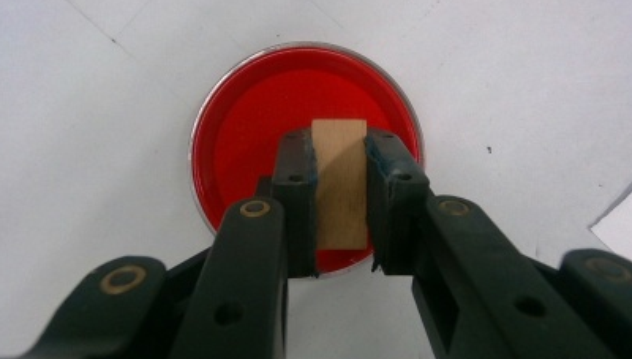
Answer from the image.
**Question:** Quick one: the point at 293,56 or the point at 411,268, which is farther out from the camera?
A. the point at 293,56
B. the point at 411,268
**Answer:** A.

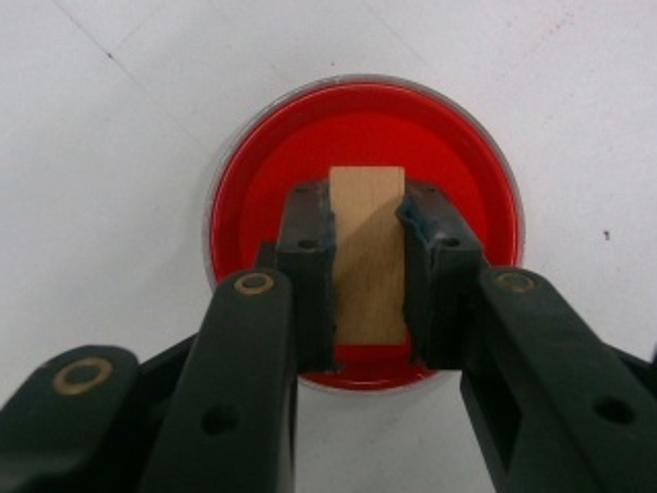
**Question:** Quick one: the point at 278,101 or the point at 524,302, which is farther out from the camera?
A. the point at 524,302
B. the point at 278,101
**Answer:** B.

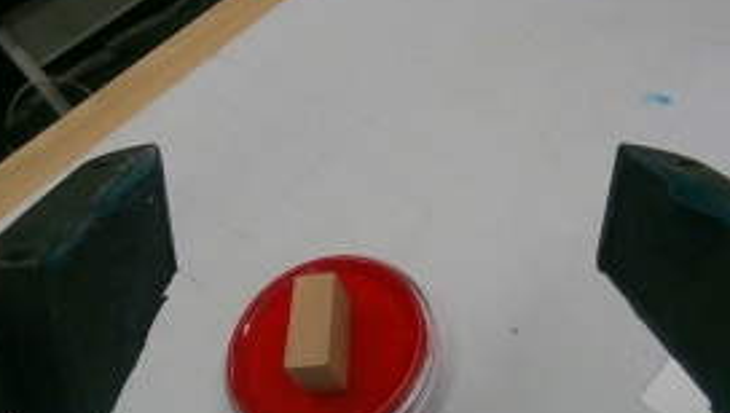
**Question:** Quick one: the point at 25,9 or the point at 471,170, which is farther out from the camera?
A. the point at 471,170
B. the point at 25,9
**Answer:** B.

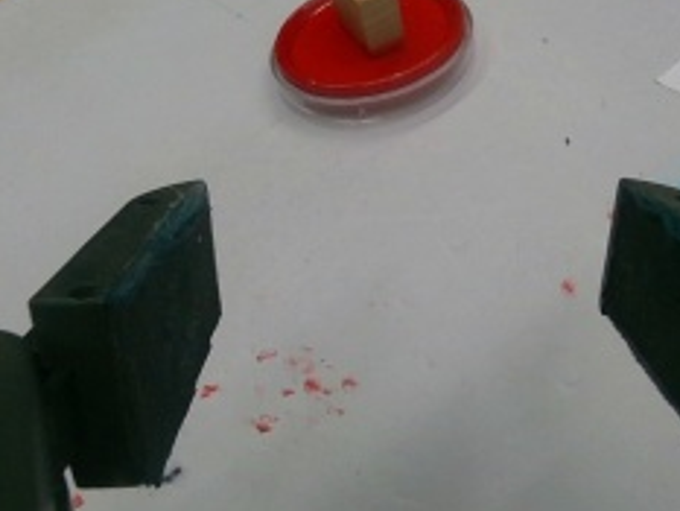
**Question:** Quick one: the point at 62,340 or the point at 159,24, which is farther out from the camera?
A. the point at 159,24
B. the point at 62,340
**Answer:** A.

